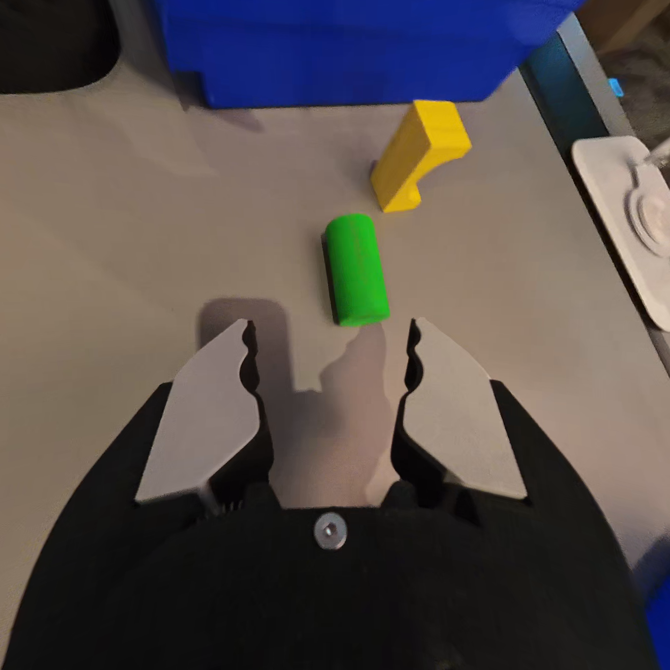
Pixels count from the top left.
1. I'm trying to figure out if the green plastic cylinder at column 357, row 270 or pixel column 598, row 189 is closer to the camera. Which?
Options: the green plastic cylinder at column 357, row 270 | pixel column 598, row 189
the green plastic cylinder at column 357, row 270
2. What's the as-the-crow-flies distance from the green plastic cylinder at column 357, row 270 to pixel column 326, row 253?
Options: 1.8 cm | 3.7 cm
3.7 cm
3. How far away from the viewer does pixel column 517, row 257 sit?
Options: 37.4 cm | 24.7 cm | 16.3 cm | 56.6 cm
24.7 cm
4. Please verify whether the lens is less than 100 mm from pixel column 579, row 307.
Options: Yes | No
No
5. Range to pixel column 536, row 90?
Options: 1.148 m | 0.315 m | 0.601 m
0.315 m
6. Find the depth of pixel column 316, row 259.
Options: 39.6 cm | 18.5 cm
18.5 cm
